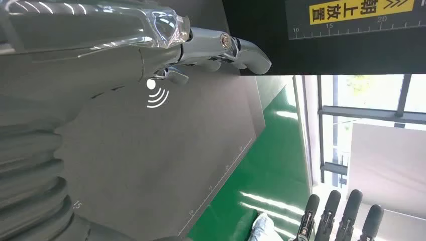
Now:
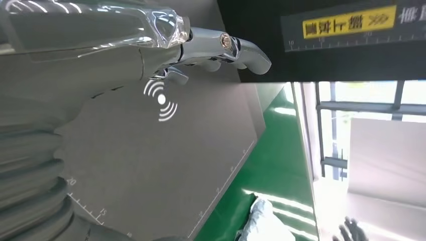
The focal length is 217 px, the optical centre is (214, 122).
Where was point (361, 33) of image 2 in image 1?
[375, 18]
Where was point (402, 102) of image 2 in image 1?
[405, 109]
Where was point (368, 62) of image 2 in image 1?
[381, 52]
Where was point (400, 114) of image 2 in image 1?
[402, 122]
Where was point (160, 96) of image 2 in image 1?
[149, 80]
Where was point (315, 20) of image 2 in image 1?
[323, 4]
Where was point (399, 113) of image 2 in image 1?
[401, 121]
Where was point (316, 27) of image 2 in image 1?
[324, 12]
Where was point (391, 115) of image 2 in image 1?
[393, 122]
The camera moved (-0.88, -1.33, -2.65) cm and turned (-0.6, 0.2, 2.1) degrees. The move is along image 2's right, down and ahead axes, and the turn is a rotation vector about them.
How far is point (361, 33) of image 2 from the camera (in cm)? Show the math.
Match in image 1: (375, 18)
Lens distortion: small
Corrected for the turn = (375, 18) rotated by (0.6, -0.2, -2.1) degrees = (371, 10)
Disparity in y = 10 - 33 = -23 px
Pixels from centre = 10 - 122 = -112 px
Depth = (focal length × move down - pixels from centre × move ahead) / disparity = (217 × (-1.33) - (-112) × (-2.65)) / (-23) = (-288.61 - 296.8) / (-23) = -585.41 / (-23) = 25.5 cm
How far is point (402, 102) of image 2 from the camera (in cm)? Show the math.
Match in image 1: (405, 109)
Lens distortion: small
Corrected for the turn = (405, 109) rotated by (0.6, -0.2, -2.1) degrees = (403, 100)
Disparity in y = 100 - 102 = -2 px, too small to triangulate
Estimated depth ≈ 223.5 cm
